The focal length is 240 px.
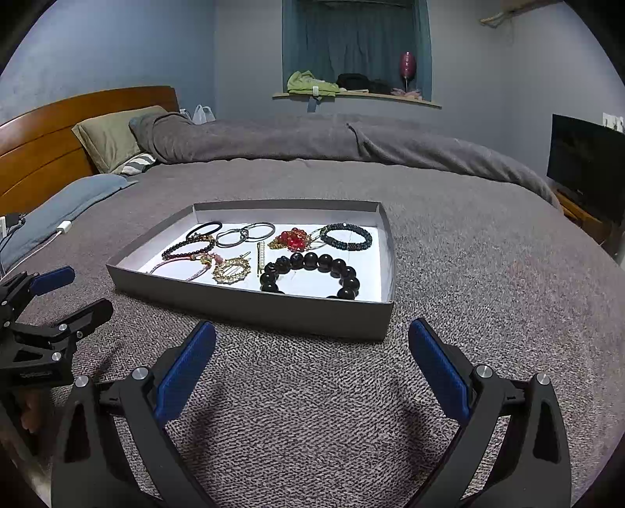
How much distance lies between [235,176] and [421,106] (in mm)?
2065

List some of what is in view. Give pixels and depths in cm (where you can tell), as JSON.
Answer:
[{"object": "dark teal bracelet", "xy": [346, 236]}, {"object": "gold round clip", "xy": [231, 270], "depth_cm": 24.5}, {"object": "shallow grey tray", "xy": [249, 305], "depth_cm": 16.2}, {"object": "pink cord bracelet", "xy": [184, 266]}, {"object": "black hair tie", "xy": [203, 228]}, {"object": "large black bead bracelet", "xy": [312, 273]}]

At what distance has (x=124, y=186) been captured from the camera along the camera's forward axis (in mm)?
670

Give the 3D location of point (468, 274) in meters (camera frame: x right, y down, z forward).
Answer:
(0.165, 0.018, 0.212)

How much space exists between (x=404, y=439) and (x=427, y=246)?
8.79 inches

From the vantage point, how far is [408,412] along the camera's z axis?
108mm

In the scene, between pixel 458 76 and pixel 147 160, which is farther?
pixel 458 76

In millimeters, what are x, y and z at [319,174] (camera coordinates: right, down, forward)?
(24, -202, 571)

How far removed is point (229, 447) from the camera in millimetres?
95

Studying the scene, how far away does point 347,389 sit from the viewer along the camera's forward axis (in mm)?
127

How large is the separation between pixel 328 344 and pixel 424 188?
1.492 ft

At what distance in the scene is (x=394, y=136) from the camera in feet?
2.21

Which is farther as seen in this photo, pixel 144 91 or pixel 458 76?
pixel 458 76

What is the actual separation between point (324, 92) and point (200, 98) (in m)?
1.18

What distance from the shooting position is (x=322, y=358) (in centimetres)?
14.7

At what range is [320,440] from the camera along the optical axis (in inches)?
3.95

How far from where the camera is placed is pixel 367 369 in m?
0.14

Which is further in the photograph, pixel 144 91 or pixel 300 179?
pixel 144 91
